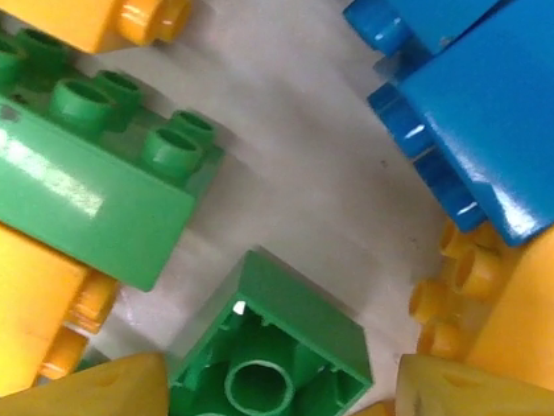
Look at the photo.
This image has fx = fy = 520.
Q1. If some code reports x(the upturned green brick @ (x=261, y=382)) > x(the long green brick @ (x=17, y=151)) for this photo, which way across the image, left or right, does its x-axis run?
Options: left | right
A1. right

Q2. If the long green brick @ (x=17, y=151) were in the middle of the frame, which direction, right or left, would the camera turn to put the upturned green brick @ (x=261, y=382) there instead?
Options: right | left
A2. right

